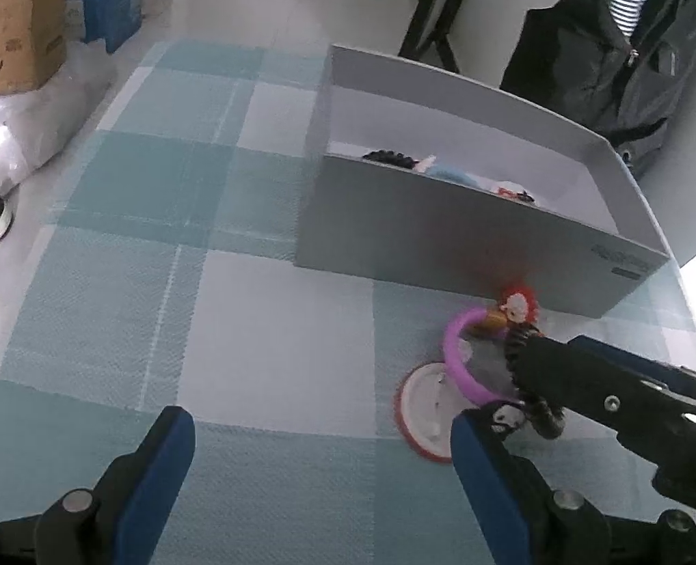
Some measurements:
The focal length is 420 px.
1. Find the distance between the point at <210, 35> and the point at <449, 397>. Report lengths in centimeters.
128.9 cm.
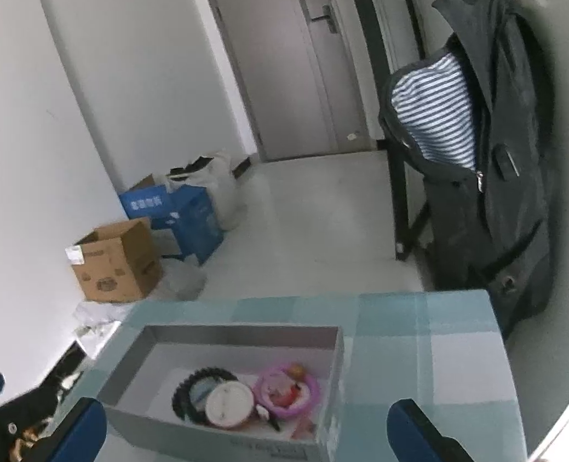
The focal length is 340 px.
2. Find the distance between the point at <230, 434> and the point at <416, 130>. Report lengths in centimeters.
33.1 cm.
